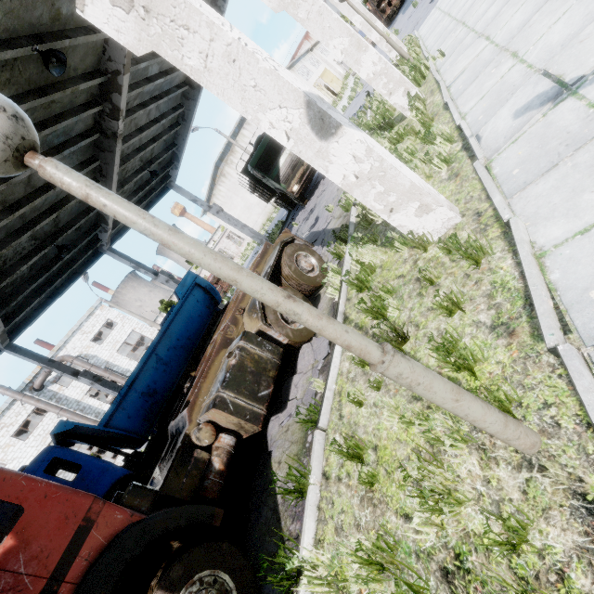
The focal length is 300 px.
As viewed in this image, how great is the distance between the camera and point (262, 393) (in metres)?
4.58

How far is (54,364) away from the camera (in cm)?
1157

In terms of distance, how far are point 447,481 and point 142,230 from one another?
2.68 m

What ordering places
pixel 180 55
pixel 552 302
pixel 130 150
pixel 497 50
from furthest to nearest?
pixel 130 150 > pixel 497 50 > pixel 180 55 > pixel 552 302

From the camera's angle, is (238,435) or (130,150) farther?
(130,150)

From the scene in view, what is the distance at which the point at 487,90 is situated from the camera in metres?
5.03

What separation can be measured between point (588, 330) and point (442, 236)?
7.49ft

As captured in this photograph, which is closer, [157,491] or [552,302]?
[552,302]

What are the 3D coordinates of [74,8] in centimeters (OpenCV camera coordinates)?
(-531, -688, 709)

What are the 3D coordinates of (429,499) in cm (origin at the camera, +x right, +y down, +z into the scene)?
(97, 149, 218)

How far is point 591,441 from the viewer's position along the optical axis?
1.74 meters

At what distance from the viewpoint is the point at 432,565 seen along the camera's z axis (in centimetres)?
214

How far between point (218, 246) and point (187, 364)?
4548cm

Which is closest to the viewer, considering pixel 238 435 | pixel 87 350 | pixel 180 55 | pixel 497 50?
pixel 180 55

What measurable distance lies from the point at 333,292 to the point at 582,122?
13.4 feet

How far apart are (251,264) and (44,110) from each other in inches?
278

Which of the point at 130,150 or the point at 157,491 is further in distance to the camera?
the point at 130,150

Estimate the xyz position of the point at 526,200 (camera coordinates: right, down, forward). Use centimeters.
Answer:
(239, -101, 309)

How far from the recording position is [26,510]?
285 cm

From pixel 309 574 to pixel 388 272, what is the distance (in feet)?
12.7

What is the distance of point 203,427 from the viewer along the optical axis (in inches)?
175

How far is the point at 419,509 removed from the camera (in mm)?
2213

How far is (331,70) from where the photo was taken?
5259cm
